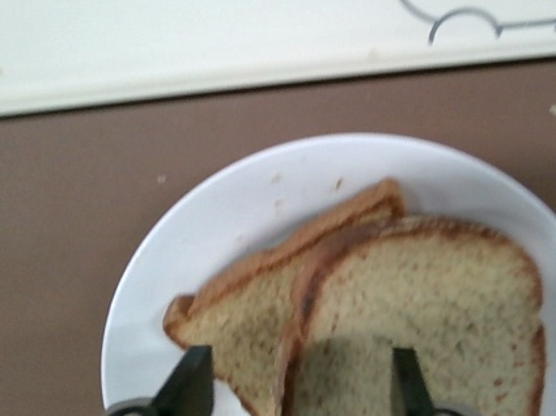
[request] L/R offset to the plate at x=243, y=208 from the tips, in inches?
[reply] 1 inch to the left, more or less.
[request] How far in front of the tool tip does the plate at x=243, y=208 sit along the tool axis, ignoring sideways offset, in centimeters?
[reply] That'd be 6 centimeters.
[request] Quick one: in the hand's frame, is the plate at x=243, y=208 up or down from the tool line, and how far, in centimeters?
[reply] It's 5 centimeters up in the gripper's frame.
